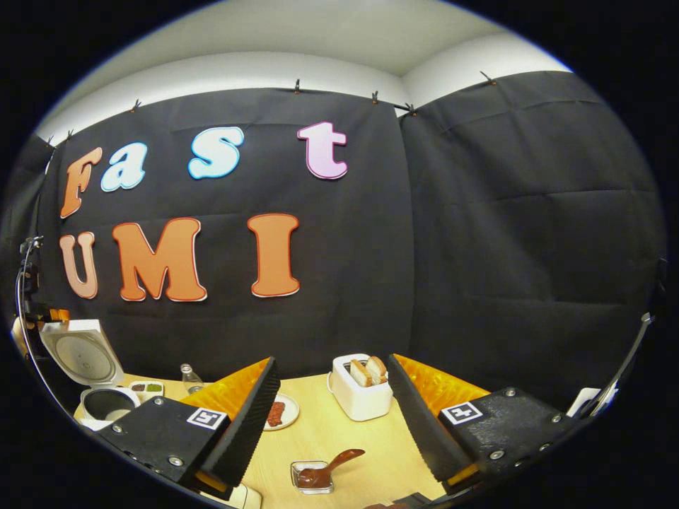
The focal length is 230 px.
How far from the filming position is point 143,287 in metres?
0.548

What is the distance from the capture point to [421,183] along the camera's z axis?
2.813 ft

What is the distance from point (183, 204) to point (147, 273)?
289 mm

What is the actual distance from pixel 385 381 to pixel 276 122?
0.991m

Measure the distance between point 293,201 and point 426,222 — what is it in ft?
1.687

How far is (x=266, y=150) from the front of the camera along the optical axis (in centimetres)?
67.7

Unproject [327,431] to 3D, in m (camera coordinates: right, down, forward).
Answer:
(-0.023, 0.528, 0.423)

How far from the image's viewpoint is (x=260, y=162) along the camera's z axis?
67.3cm

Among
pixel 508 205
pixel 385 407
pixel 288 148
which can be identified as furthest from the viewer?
pixel 288 148

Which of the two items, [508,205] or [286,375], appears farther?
[286,375]

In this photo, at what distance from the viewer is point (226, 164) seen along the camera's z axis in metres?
0.633

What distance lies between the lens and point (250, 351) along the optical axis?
0.698m

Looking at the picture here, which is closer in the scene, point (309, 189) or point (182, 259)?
point (182, 259)

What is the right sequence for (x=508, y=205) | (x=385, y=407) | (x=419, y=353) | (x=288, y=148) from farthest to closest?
(x=419, y=353) > (x=288, y=148) > (x=508, y=205) > (x=385, y=407)

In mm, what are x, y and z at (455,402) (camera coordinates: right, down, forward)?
(55, 76, 72)

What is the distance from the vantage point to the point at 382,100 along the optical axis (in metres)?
0.910

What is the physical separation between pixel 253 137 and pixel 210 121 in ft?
0.655

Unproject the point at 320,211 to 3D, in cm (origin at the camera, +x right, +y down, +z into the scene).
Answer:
(-6.3, -16.9, 76.2)

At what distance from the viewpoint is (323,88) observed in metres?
0.911

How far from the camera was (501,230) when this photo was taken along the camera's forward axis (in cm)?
58.2

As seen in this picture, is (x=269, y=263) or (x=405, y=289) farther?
(x=405, y=289)

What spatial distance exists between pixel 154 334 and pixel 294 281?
0.584 meters

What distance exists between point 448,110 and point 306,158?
65.1cm
